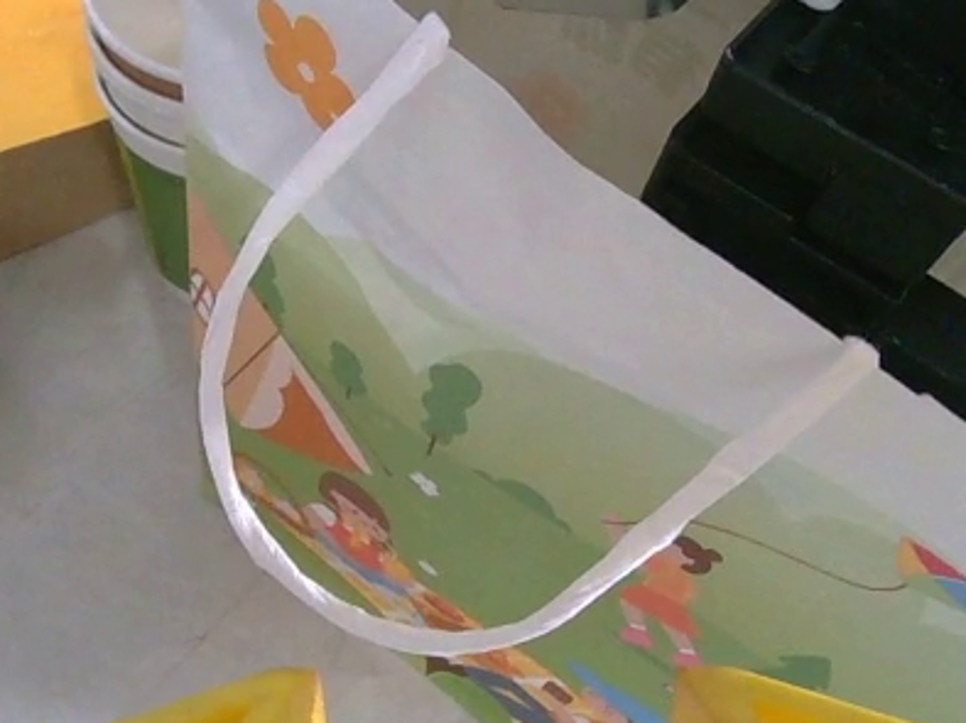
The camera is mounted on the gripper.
- What distance is the handle at pixel (832, 378) from the robot's fingertips?
A. 0.14 m B. 0.07 m C. 0.10 m
- B
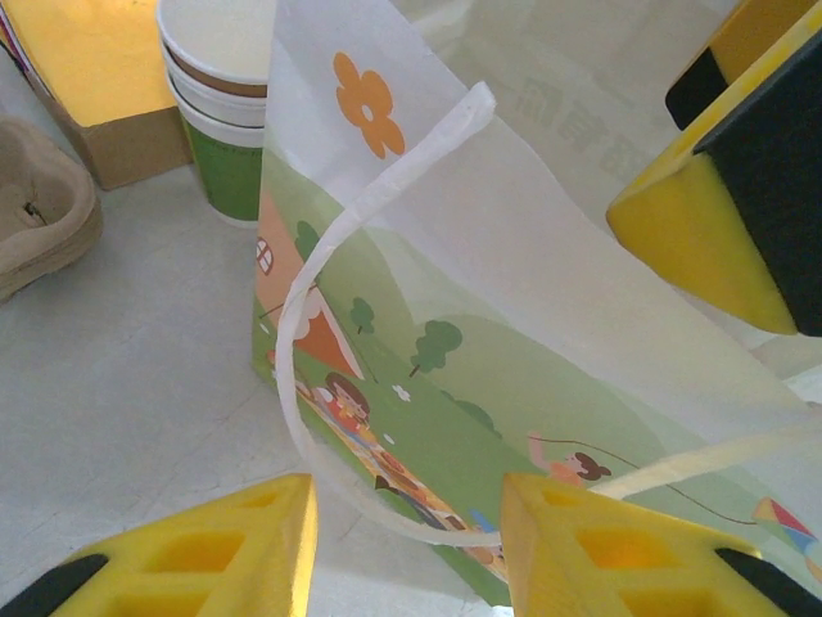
- What distance is the bag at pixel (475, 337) from the robot's fingertips?
A. 0.01 m B. 0.05 m C. 0.03 m
- B
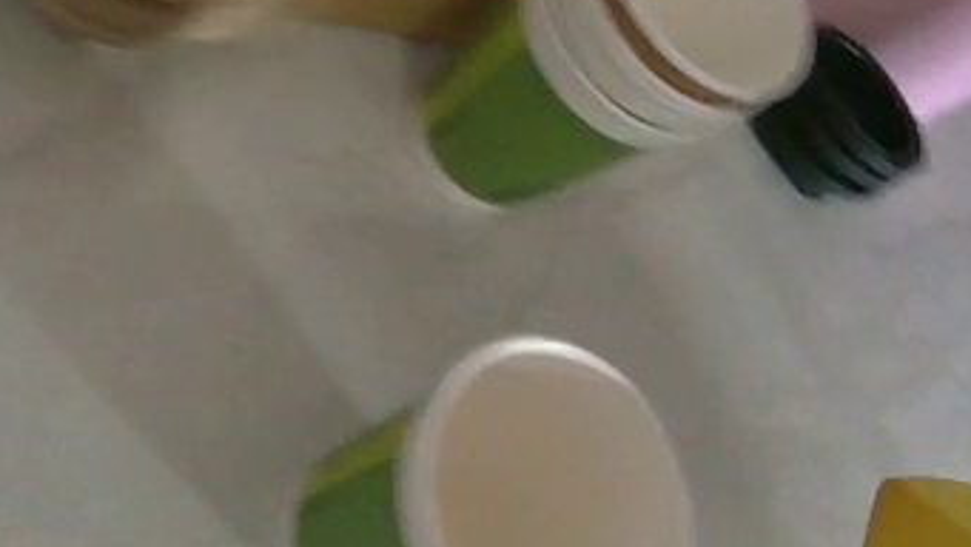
- What distance is the cup at pixel (505, 522) from the robot's fingertips?
A. 0.51 m B. 0.24 m
- B
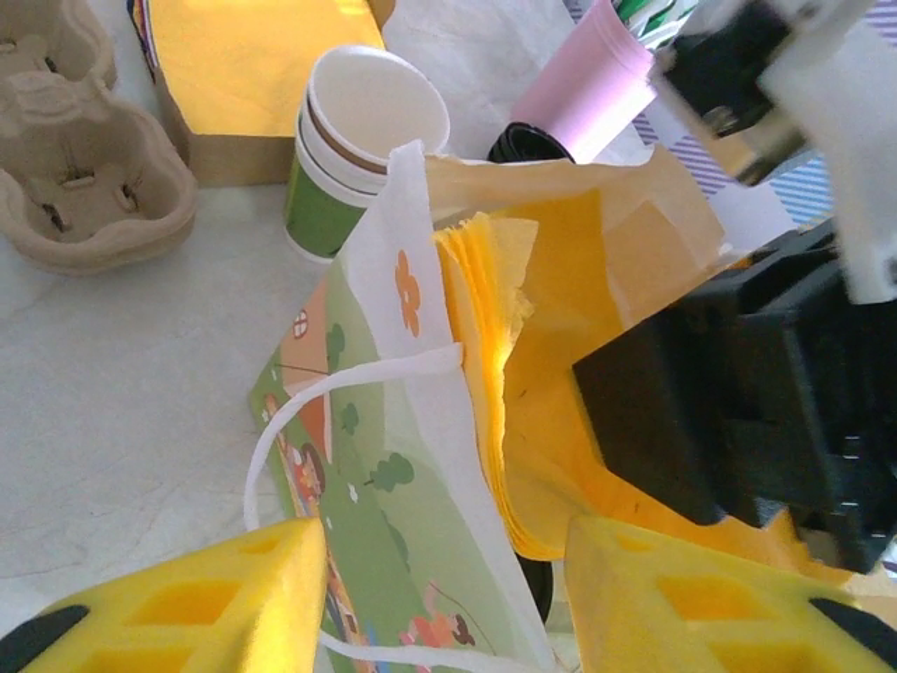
- What distance is the cup at pixel (369, 104) from the robot's fingertips?
A. 0.15 m B. 0.29 m C. 0.55 m
- B
